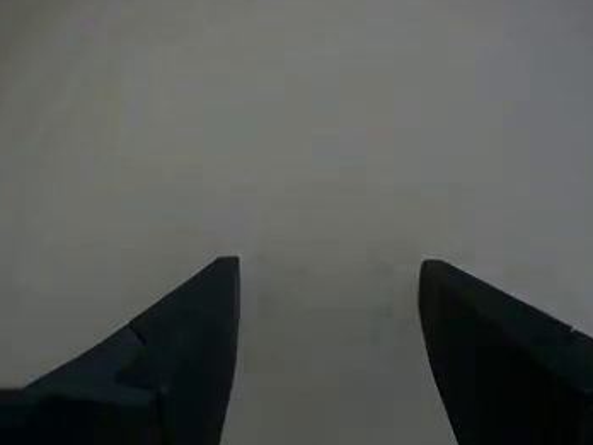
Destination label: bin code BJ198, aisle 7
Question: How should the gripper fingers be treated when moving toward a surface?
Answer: Approach slowly and avoid knocking the tips.

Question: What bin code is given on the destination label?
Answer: BJ198

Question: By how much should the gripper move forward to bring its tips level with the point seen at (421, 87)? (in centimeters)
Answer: 4.4 cm

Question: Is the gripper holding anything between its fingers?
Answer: No, nothing is held.

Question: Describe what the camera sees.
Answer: Two dark gripper fingers reach in from the lower left and lower right, with a gap between them. Behind them is a plain, dim greyish surface with no distinct objects on it.

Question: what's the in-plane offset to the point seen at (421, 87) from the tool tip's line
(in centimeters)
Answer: Right: 2.3 cm, then up: 3.3 cm

